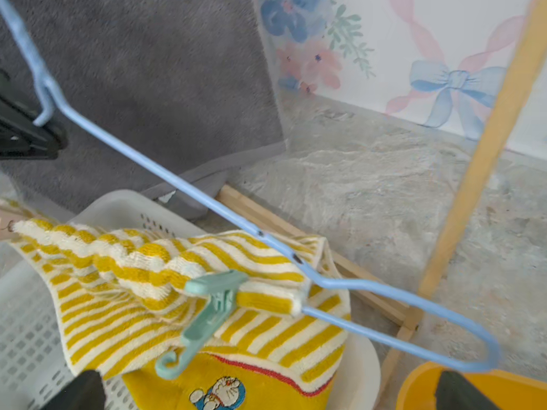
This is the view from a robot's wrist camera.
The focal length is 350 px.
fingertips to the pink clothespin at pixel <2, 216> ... 26.3 cm.
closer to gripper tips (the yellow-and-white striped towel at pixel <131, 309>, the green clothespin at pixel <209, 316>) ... The green clothespin.
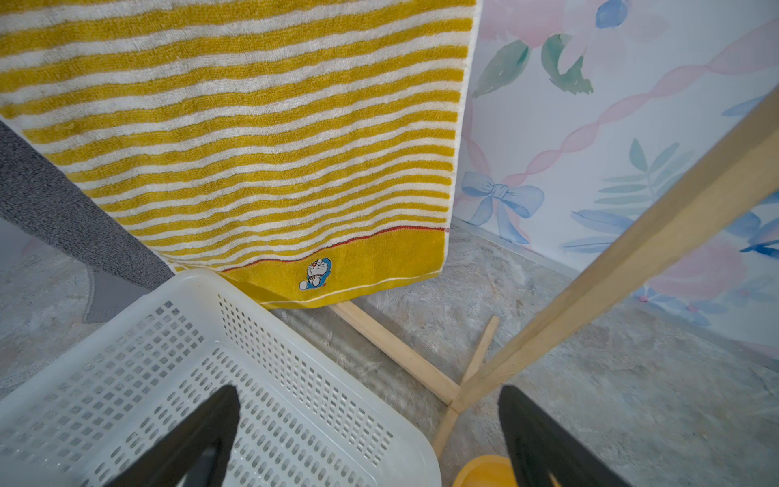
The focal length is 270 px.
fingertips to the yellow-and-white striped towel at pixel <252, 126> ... 21.2 cm.
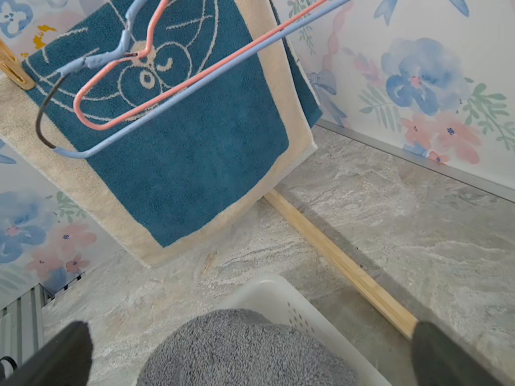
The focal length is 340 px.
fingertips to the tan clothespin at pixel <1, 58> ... 39.0 cm.
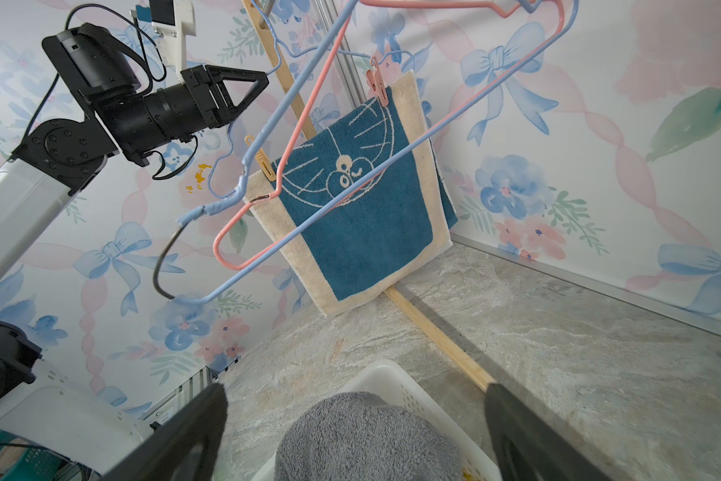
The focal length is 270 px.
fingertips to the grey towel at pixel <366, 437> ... 22.8 cm.
